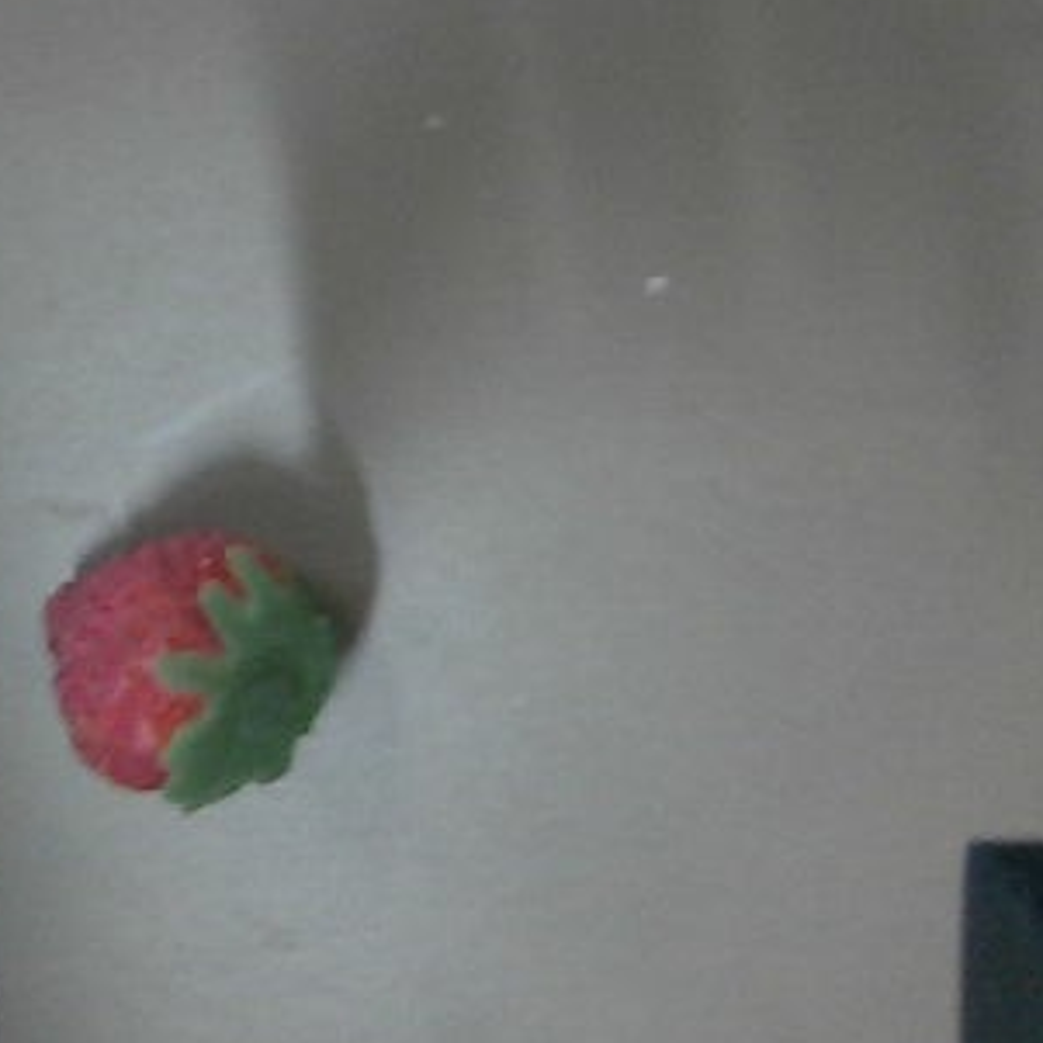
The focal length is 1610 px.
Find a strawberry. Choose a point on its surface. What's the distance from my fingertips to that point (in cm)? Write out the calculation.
Where the fingertips would meet: at (463, 889), depth ≈ 16.0 cm
Strawberry: at (192, 653), depth ≈ 17.7 cm
Forward = object depth − fingertip depth = 17.7 − 16.0 = 1.7 cm
Right of the fingertips ≈ -2.9 cm
Down from the fingertips ≈ -2.0 cm
Total distance = √(forward² + right² + down²) = √(1.7² + (-2.9)² + (-2.0)²) = 3.9 cm
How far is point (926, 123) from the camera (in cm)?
17.7
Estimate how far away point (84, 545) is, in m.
0.205
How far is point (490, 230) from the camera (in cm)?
18.8
